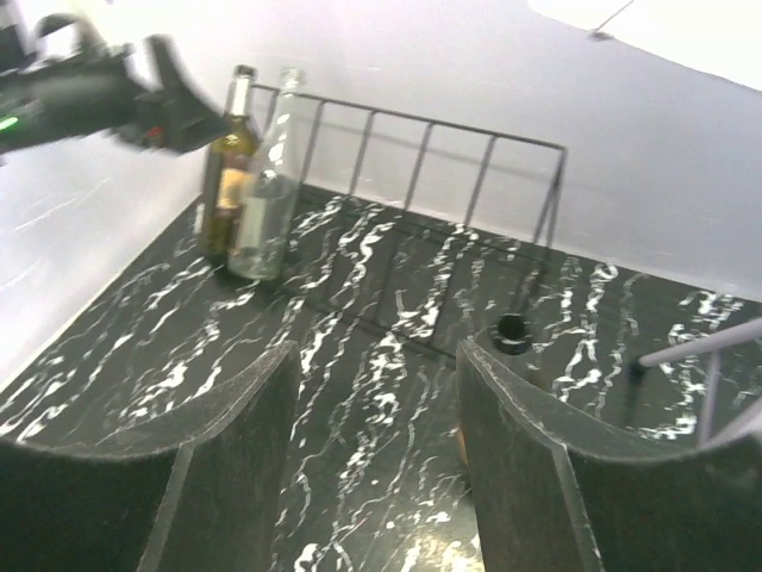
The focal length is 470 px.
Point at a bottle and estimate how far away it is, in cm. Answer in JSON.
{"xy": [268, 196], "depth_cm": 66.5}
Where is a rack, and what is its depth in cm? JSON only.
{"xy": [536, 265], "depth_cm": 68.4}
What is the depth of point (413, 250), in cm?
73.4
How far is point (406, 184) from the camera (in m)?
0.761
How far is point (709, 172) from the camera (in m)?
0.523
